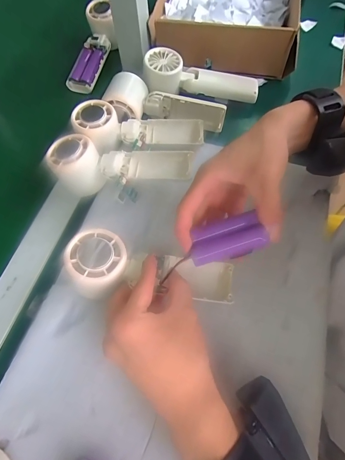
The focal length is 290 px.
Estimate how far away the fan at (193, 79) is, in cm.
40.5
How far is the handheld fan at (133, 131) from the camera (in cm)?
37.4
